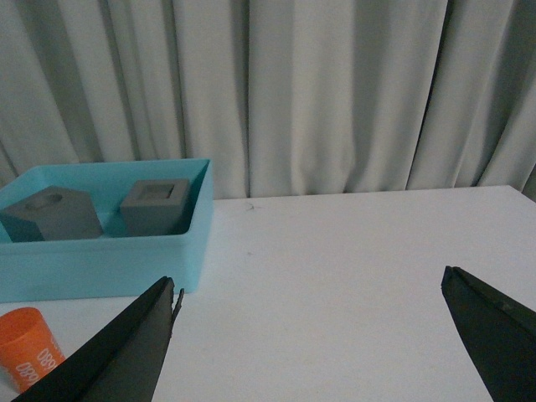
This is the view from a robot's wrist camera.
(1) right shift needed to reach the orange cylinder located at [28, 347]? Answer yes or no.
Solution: no
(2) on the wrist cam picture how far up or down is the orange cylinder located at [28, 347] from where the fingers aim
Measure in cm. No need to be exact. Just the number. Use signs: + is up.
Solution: -20
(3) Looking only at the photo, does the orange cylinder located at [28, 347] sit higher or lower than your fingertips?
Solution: lower
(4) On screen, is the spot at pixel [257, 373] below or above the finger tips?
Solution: below
